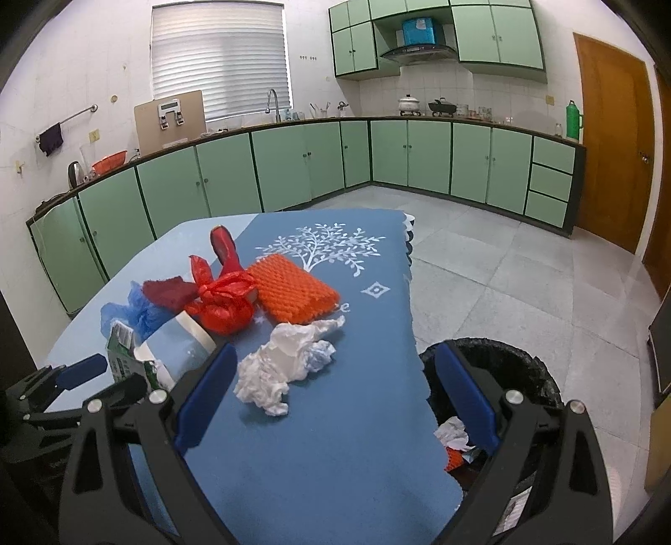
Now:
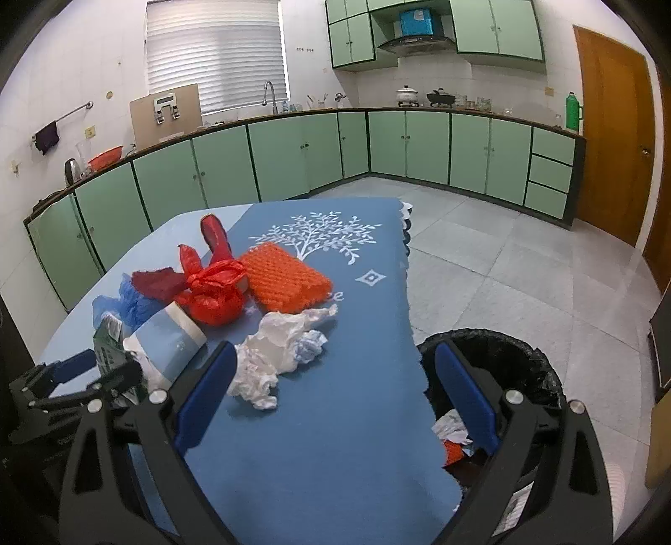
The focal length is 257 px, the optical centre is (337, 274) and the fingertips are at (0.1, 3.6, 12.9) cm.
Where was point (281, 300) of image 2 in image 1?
[291, 311]
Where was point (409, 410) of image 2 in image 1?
[412, 416]
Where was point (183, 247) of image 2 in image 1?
[195, 258]
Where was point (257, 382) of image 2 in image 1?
[270, 390]
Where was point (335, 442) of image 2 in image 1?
[344, 446]
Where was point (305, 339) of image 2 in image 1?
[315, 349]
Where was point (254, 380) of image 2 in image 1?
[267, 388]
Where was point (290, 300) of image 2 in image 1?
[299, 311]
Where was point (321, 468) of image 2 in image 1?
[330, 471]
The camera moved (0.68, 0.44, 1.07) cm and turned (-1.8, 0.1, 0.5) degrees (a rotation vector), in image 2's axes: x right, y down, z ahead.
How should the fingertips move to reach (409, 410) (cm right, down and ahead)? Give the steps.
Same point in image 1: (412, 416)
Lens distortion: too large to triangulate
Estimated depth ≈ 16.4 cm
Right of the camera ≈ 5.3 cm
Down from the camera ≈ 10.0 cm
From the fingertips = (right, down, depth) - fingertips = (5.3, 10.0, 16.4) - (0.1, 3.6, 12.9) = (5.2, 6.4, 3.5) cm
Between the fingers? no
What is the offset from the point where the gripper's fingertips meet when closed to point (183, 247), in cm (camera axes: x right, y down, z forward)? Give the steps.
Same point in image 1: (195, 258)
Lens distortion: too large to triangulate
Estimated depth ≈ 22.9 cm
Right of the camera ≈ -15.7 cm
Down from the camera ≈ -2.7 cm
From the fingertips = (right, down, depth) - fingertips = (-15.7, -2.7, 22.9) - (0.1, 3.6, 12.9) = (-15.8, -6.3, 10.0) cm
Between the fingers? no
